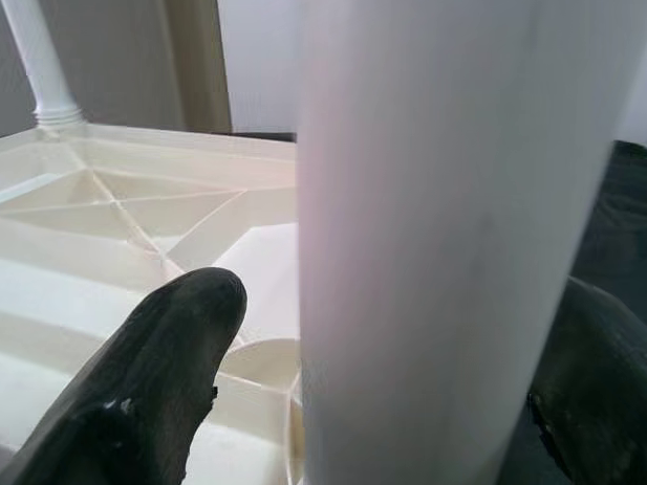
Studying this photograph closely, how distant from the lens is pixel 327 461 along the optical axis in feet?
0.233

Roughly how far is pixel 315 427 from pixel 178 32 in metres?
0.962

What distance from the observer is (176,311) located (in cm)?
7.3

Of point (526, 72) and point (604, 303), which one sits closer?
point (526, 72)

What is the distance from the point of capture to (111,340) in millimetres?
70

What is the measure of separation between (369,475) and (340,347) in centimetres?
2.3

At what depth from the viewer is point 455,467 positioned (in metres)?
0.066

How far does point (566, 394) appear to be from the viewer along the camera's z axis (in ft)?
0.223

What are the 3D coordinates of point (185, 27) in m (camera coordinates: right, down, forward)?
(-0.282, -0.438, 0.858)

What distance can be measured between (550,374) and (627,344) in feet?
0.043

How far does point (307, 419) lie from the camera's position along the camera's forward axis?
71mm

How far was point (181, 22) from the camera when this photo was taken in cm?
85.4

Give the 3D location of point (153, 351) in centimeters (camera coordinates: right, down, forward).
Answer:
(-2.6, 1.7, 6.5)

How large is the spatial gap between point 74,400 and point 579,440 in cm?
7.5

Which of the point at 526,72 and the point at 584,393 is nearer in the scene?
the point at 526,72

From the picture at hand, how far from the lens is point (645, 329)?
0.215ft

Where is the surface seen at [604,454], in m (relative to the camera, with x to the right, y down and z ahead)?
(0.041, 0.031, 0.062)

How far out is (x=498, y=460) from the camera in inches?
2.78
